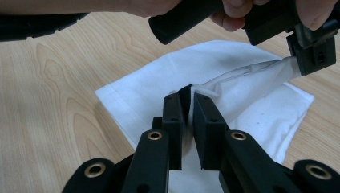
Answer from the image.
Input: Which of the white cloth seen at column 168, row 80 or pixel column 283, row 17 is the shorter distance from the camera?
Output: pixel column 283, row 17
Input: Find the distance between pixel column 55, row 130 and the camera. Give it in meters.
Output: about 0.18 m
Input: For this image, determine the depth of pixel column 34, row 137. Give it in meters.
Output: about 0.18 m
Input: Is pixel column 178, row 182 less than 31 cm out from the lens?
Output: yes
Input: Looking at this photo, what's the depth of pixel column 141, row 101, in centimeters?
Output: about 20 cm
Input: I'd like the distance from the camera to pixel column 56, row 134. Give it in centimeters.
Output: about 18 cm
